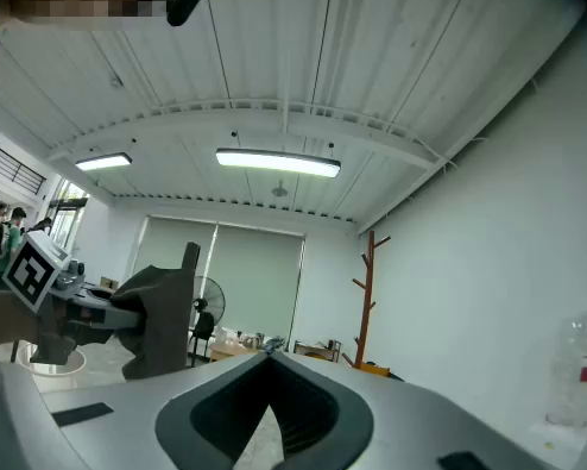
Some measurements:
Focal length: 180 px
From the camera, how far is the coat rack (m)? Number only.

0.83

